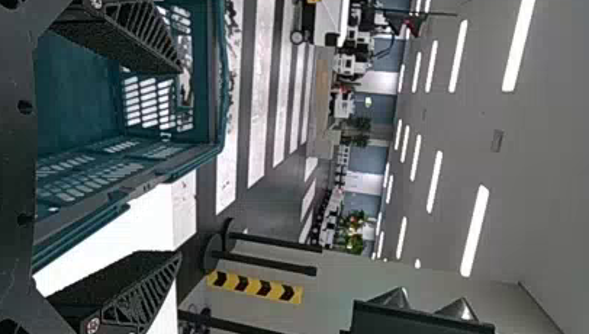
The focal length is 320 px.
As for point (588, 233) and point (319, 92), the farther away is point (319, 92).
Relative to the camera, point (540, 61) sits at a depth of 2.93 m.
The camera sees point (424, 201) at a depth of 6.82 m.
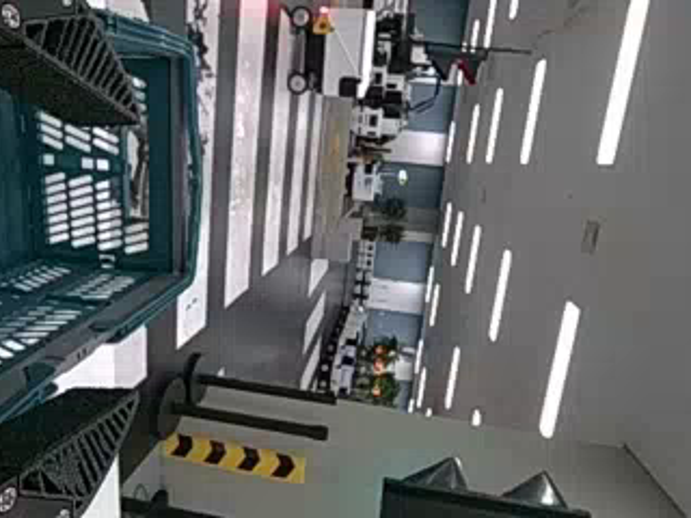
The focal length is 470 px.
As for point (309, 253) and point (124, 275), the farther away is point (309, 253).
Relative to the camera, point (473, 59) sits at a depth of 5.89 m.
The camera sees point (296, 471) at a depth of 2.42 m.
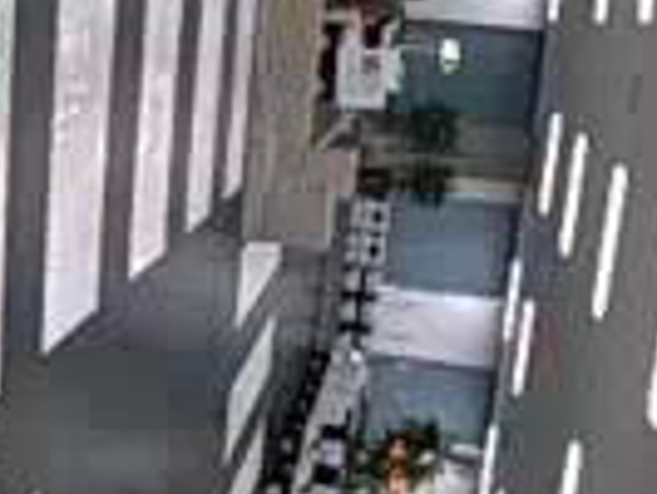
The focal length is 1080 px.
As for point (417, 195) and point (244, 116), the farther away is point (417, 195).
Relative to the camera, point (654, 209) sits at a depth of 7.37 m.
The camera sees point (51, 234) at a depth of 3.16 m.
